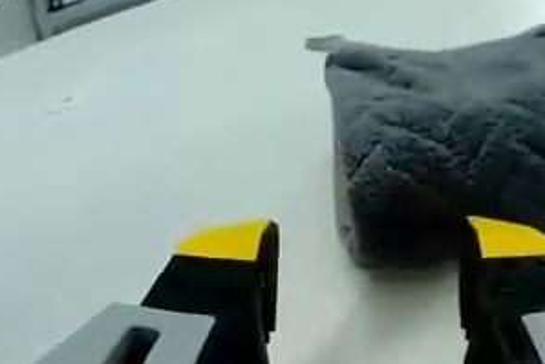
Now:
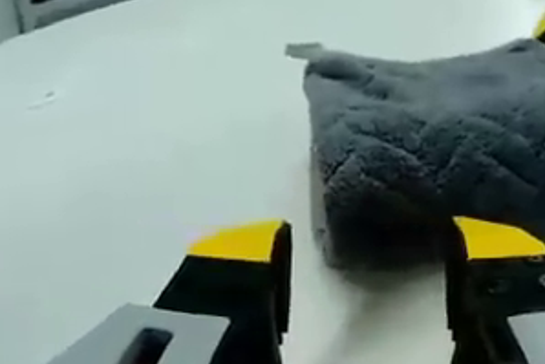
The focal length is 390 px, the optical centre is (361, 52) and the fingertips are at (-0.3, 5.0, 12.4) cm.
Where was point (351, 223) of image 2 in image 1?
[378, 219]
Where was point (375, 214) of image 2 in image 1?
[404, 209]
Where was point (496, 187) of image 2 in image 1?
[529, 176]
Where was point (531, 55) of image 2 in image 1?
out of view
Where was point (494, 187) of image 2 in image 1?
[527, 177]
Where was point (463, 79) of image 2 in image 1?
[487, 67]
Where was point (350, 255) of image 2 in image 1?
[378, 253]
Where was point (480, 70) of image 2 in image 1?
[506, 56]
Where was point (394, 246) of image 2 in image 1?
[423, 241]
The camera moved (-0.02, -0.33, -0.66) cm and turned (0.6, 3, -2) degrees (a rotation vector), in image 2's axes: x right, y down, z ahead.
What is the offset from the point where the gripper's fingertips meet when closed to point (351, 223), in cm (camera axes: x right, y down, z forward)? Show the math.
Match in image 1: (378, 219)
Lens distortion: too large to triangulate
Estimated depth ≈ 15.2 cm
Right of the camera ≈ -0.4 cm
Down from the camera ≈ 7.1 cm
From the fingertips = (right, down, depth) − fingertips = (-0.4, 7.1, 15.2) − (-0.3, 5.0, 12.4) = (-0.1, 2.1, 2.8) cm
If I closed now, would that point be between the fingertips? no
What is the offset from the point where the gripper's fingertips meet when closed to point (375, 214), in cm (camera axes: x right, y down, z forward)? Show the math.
Match in image 1: (404, 209)
Lens distortion: small
Without the rotation = (404, 209) rotated by (-0.6, -3, 2) degrees = (378, 214)
Shift in x = 378 − 375 = 3 px, too small to triangulate
Estimated depth ≈ 14.9 cm
Right of the camera ≈ 0.6 cm
Down from the camera ≈ 6.6 cm
From the fingertips = (right, down, depth) − fingertips = (0.6, 6.6, 14.9) − (-0.3, 5.0, 12.4) = (0.9, 1.6, 2.5) cm
If I closed now, would that point be between the fingertips? no
